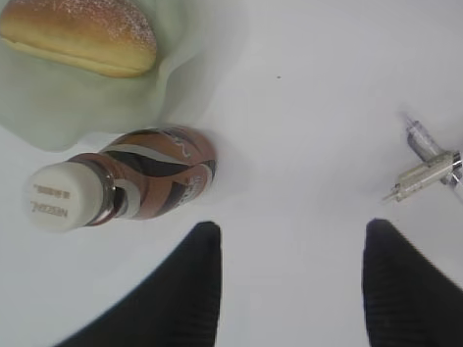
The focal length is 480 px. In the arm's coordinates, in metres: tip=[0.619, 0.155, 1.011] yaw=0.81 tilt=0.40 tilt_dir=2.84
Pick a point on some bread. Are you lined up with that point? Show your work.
Bread: pixel (73, 22)
Going straight down, the gripper lands at: (345, 166)
Error right in the image ≈ -0.179 m
Error up in the image ≈ 0.099 m
Image right, in the arm's axes = (cos(yaw), sin(yaw)) = (cos(0.81), sin(0.81)) = (0.689, 0.724)
Image up, in the arm's axes = (-sin(yaw), cos(yaw)) = (-0.724, 0.689)
Move = error right × image right + error up × image up = -0.179 × (0.689, 0.724) + 0.099 × (-0.724, 0.689) = (-0.195, -0.061) m
New position = tip + move = (0.619, 0.155) + (-0.195, -0.061) = (0.424, 0.094) m
Length of the move = √((-0.195)² + (-0.061)²) = 0.204 m
Lined up (within 0.02 m)? 0.204 ≥ 0.02, so no
